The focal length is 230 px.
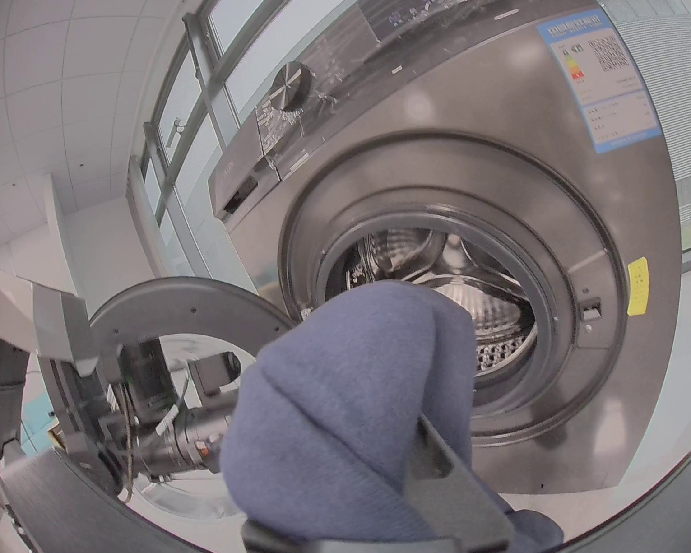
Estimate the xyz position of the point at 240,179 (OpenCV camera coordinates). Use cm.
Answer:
(-15.9, -14.3, 32.0)

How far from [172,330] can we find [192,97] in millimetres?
2154

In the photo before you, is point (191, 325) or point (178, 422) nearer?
point (178, 422)

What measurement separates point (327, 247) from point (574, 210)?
26.1 cm

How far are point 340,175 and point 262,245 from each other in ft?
0.63

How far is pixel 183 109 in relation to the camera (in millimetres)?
1568

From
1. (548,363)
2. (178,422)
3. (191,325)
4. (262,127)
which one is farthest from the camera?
(191,325)

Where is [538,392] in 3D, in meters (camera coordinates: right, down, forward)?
(0.224, 0.142, 0.206)

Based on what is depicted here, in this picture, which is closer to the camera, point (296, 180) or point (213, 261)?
point (296, 180)

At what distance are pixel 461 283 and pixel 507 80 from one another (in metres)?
0.45

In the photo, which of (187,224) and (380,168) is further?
(187,224)

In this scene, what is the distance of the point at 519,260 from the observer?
170mm

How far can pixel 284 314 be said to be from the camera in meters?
0.38

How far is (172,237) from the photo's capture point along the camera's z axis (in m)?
2.35

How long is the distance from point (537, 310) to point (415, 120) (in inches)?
8.12

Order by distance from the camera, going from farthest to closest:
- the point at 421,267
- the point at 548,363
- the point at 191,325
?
the point at 421,267 → the point at 191,325 → the point at 548,363

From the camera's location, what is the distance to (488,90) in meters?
0.12

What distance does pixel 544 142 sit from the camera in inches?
4.66

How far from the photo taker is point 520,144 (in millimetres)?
130

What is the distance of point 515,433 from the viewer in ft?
0.81

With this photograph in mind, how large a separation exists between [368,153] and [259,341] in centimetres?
30.3

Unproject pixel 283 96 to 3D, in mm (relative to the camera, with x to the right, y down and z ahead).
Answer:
(-72, -193, 210)

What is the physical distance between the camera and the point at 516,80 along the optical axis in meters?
0.11
